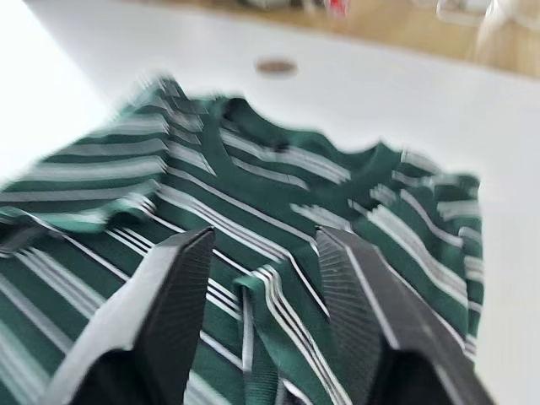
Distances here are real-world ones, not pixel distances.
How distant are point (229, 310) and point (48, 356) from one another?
0.09m

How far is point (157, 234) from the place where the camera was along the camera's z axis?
0.17 meters

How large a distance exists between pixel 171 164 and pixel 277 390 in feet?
0.59

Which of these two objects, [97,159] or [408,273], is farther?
[97,159]

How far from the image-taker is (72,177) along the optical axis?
20.2 centimetres

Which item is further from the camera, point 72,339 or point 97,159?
point 97,159

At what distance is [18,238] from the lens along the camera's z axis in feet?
0.56

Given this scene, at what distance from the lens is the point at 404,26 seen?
42.7 cm

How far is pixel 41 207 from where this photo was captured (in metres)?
0.18

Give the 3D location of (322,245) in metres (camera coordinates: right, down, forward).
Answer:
(0.020, 0.010, 0.093)

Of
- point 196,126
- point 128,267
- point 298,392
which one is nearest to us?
point 298,392

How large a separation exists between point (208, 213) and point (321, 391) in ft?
0.41

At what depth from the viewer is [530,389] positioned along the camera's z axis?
112 mm

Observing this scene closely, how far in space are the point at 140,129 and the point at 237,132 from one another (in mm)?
90

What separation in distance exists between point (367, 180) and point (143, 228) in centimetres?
16.5

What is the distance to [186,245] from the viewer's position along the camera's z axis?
74 mm

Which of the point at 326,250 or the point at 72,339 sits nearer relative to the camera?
the point at 326,250

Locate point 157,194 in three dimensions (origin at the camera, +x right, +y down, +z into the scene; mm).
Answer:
(-84, -18, 194)

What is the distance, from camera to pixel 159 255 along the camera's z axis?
7.2 centimetres

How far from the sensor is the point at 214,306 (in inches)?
5.57

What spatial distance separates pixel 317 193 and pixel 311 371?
4.56 inches

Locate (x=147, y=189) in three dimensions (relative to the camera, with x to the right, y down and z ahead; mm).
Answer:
(-93, -22, 196)

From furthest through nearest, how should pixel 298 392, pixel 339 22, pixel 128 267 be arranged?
pixel 339 22 → pixel 128 267 → pixel 298 392
